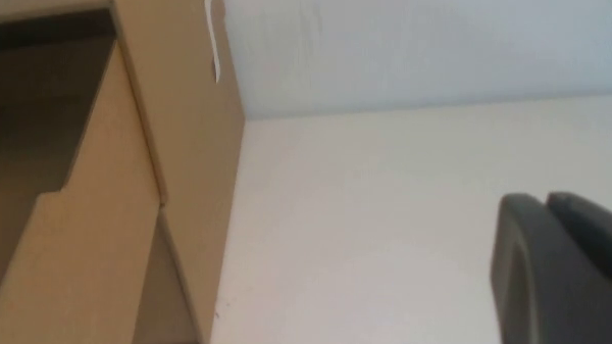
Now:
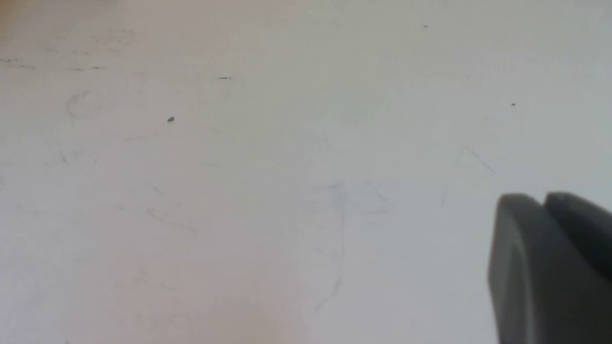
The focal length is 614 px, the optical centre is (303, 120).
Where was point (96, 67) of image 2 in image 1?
out of view
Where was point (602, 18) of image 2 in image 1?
out of view
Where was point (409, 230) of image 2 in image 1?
out of view
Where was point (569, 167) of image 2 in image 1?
out of view
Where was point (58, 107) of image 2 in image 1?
out of view
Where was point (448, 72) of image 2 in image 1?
out of view
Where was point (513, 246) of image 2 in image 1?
on the gripper
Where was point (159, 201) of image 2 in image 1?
out of view
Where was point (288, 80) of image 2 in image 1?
out of view
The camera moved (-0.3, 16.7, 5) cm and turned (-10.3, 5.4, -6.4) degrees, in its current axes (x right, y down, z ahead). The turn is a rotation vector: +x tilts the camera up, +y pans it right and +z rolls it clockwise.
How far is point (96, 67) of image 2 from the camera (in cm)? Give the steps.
Same point in image 1: out of view, so can't triangulate
Depth ≈ 37.9 cm
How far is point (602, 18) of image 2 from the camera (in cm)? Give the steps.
Same point in image 1: out of view, so can't triangulate
Depth ≈ 42.7 cm
